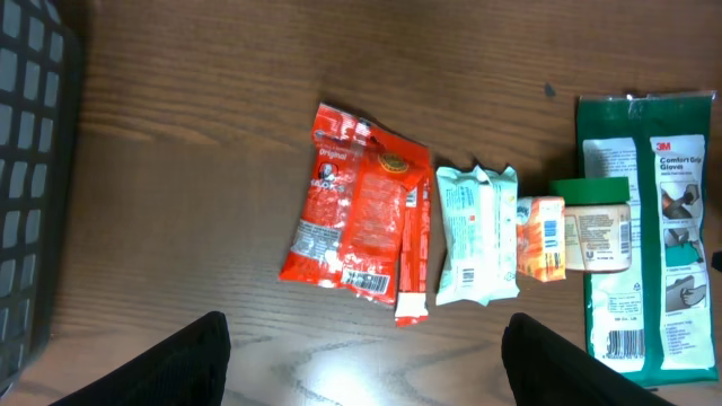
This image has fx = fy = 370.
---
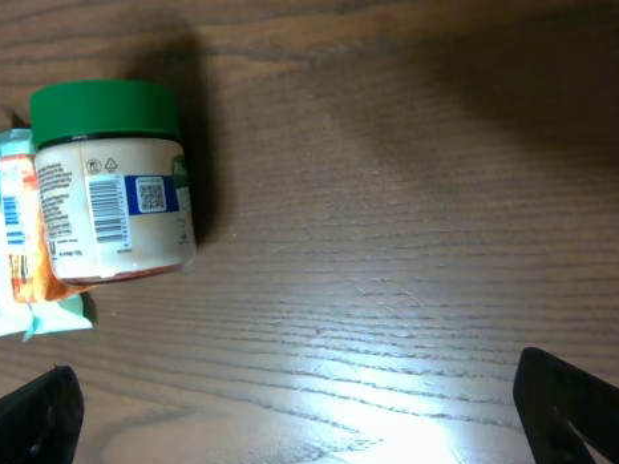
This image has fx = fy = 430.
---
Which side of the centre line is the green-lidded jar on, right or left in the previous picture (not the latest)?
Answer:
Right.
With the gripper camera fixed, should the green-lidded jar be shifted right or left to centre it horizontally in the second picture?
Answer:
Right.
